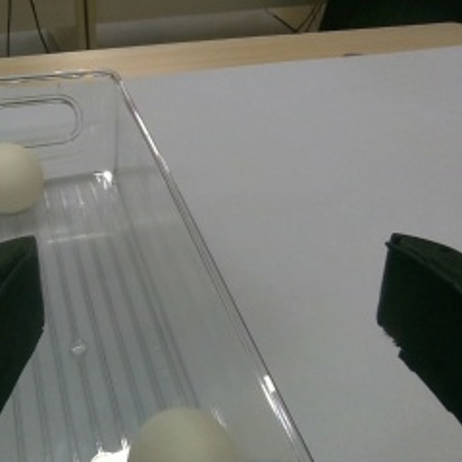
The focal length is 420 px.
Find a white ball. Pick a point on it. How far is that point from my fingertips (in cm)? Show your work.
Where the fingertips would meet: at (205, 258), depth ≈ 11.4 cm
White ball: at (6, 168), depth ≈ 23.7 cm
Ahead = object depth - fingertip depth = 23.7 - 11.4 = 12.3 cm
Right of the fingertips ≈ -10.2 cm
Down from the fingertips ≈ -4.3 cm
Total distance = √(ahead² + right² + down²) = √(12.3² + (-10.2)² + (-4.3)²) = 16.5 cm
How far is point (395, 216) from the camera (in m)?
0.286
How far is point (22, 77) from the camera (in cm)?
22.3
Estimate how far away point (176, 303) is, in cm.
22.5
